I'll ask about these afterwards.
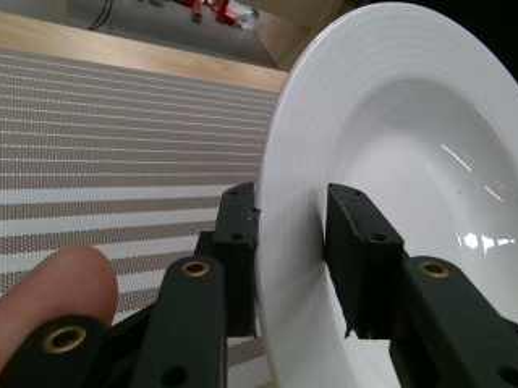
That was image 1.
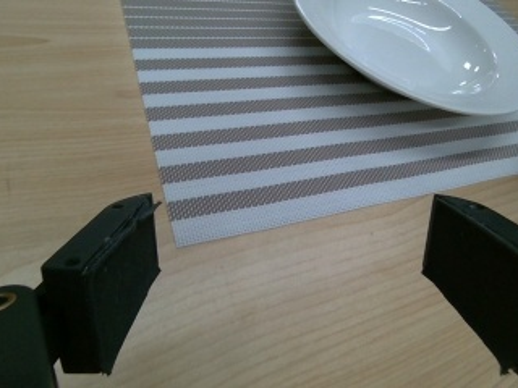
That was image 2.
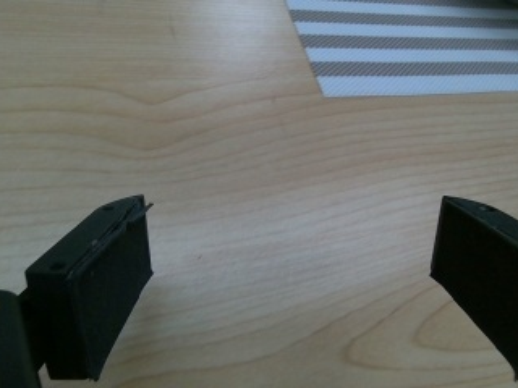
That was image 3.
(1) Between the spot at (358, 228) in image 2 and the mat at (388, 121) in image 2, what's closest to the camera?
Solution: the spot at (358, 228) in image 2
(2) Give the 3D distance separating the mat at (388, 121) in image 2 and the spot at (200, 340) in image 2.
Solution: 19.9 cm
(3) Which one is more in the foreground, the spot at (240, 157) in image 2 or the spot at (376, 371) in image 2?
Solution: the spot at (376, 371) in image 2
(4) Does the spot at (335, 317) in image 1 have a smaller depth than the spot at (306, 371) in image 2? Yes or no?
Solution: yes
